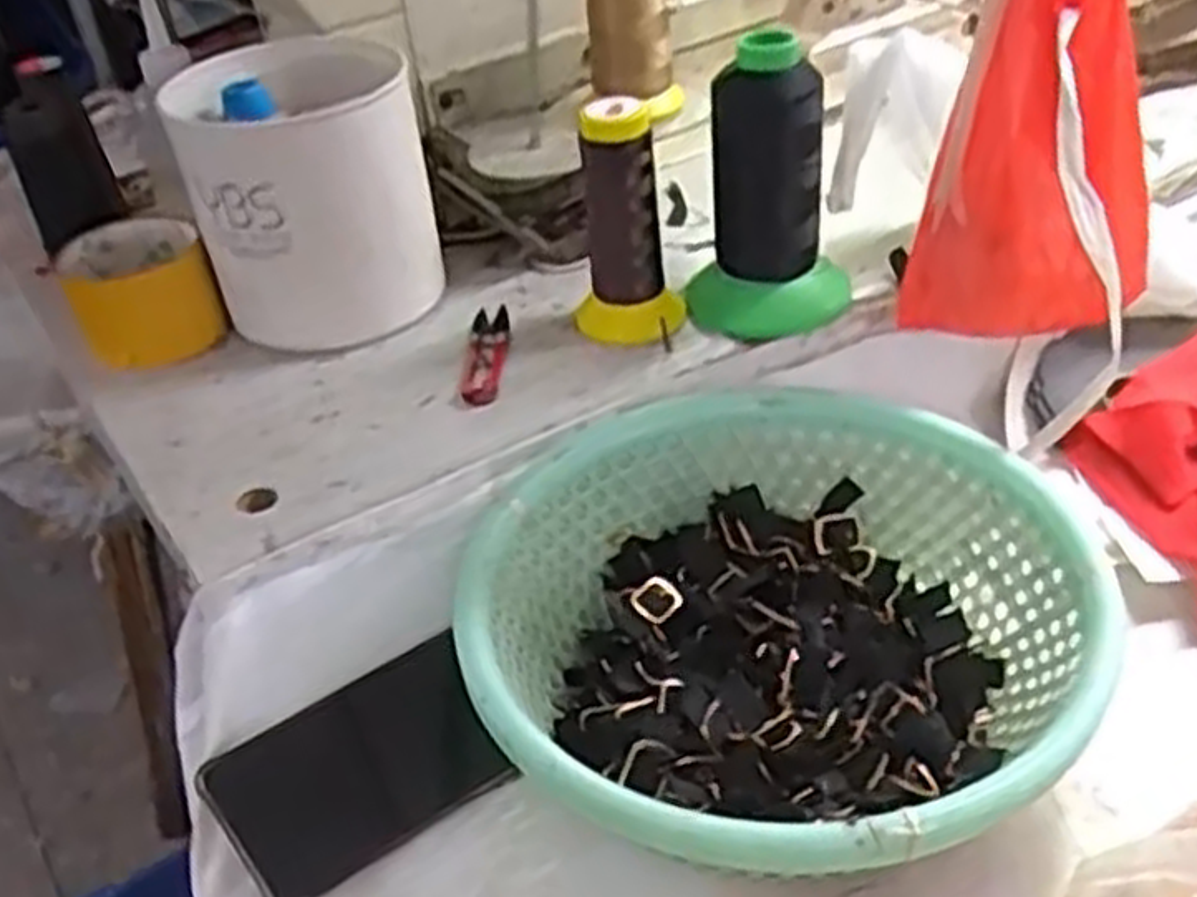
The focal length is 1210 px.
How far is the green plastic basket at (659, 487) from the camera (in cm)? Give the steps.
Edge pixels: (450, 627), (1127, 627)
Real size ~ 29.3 cm
Size in pixels = 1127 - 450 = 677 px
Distance = focal length * real size / size in pixels = 1210 * 29.3 / 677 = 52.4 cm
